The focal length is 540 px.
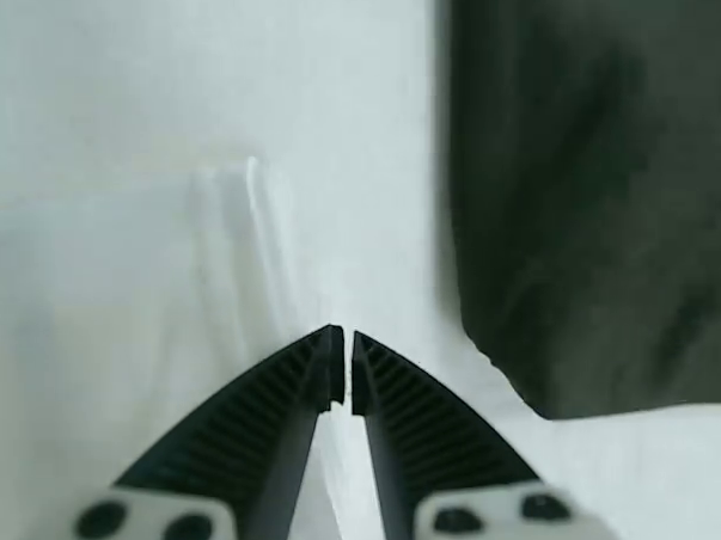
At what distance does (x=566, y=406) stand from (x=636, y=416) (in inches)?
1.78

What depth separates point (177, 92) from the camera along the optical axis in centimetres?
16.3

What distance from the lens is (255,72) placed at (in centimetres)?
16.1

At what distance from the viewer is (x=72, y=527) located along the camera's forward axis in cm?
7.2

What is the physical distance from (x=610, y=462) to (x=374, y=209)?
0.11 metres

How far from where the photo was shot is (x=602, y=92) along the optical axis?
134 mm

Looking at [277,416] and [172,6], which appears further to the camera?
[172,6]

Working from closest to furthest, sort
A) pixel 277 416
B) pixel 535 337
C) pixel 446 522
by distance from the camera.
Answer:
pixel 446 522
pixel 277 416
pixel 535 337

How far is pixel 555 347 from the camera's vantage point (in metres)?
0.14

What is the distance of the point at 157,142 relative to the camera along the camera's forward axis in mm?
165

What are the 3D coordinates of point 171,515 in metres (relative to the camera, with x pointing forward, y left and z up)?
(0.074, 0.025, -0.033)

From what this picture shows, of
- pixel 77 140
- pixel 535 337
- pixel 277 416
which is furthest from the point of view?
pixel 77 140

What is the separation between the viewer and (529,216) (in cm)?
13.8

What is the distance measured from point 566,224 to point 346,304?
0.07 meters

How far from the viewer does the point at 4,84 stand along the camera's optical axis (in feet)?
0.54

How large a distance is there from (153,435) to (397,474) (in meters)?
0.11

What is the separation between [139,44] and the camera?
0.16 meters

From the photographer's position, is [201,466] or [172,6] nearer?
[201,466]

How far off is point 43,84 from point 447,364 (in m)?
0.15

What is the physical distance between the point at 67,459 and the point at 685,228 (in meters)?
0.19

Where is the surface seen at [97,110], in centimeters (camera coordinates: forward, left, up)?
(16.5, 7.9, 4.8)

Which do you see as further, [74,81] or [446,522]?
[74,81]

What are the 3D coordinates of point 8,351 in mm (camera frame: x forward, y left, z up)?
(173, 110, -26)
